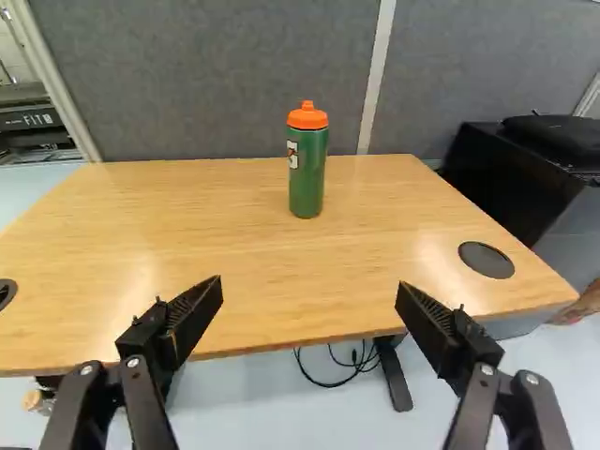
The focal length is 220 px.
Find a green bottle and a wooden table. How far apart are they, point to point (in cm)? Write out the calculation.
Green bottle: at (307, 178), depth ≈ 42.1 cm
Wooden table: at (207, 244), depth ≈ 41.3 cm
Gap in the image plane ≈ 22.4 cm
Depth gap = 42.1 − 41.3 = 0.8 cm
Total distance = √(gap in the image plane² + depth gap²) = √(22.4² + 0.8²) = 22.4 cm
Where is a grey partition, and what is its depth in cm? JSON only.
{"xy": [233, 76], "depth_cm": 60.1}
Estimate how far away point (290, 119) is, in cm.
36.7
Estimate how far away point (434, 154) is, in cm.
85.2
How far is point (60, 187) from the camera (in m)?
0.55
